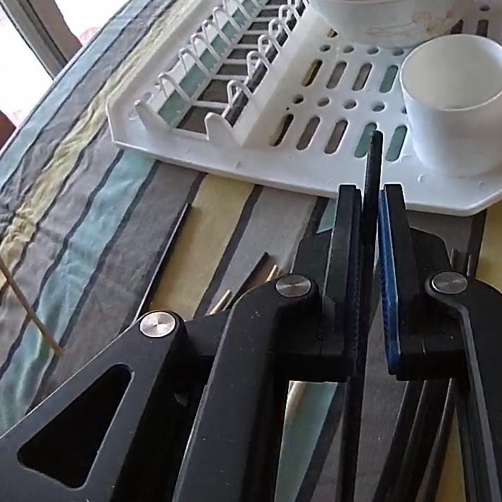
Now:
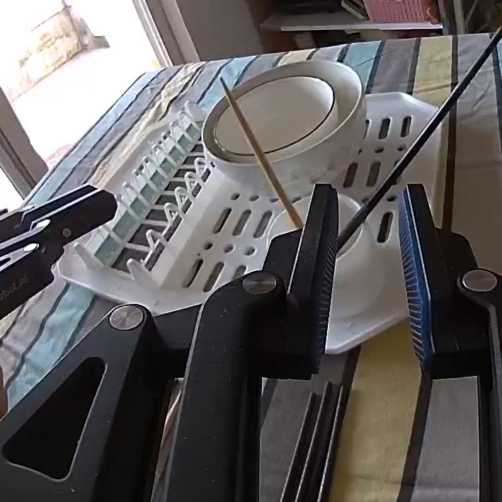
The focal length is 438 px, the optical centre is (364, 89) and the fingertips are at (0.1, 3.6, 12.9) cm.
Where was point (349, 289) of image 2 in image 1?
[481, 142]
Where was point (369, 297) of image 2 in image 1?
[499, 154]
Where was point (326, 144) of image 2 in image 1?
out of view
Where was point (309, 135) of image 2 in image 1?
out of view
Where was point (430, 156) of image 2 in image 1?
out of view
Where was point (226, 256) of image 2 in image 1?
[322, 110]
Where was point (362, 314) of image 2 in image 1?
[493, 171]
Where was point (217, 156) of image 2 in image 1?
out of view
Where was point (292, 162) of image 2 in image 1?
[412, 2]
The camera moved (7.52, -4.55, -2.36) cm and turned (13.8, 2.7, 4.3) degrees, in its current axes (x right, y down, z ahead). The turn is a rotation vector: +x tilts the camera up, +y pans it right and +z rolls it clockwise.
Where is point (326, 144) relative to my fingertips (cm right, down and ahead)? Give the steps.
Same point in image 1: out of view, so can't triangulate
Estimated depth ~ 33.6 cm
Right of the camera = (x - centre x) * depth / focal length = (326 - 364) * 33.6 / 438 = -2.9 cm
Down from the camera = (y - centre y) * depth / focal length = (144 - 89) * 33.6 / 438 = 4.2 cm
From the fingertips = (right, down, depth) - fingertips = (-2.9, 4.2, 33.6) - (0.1, 3.6, 12.9) = (-3.0, 0.6, 20.7) cm
Between the fingers? no
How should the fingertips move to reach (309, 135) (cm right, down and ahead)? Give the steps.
Same point in image 1: out of view, so can't triangulate
Estimated depth ~ 34.8 cm
Right of the camera = (x - centre x) * depth / focal length = (309 - 364) * 34.8 / 438 = -4.4 cm
Down from the camera = (y - centre y) * depth / focal length = (135 - 89) * 34.8 / 438 = 3.7 cm
From the fingertips = (right, down, depth) - fingertips = (-4.4, 3.7, 34.8) - (0.1, 3.6, 12.9) = (-4.5, 0.1, 21.9) cm
Between the fingers? no
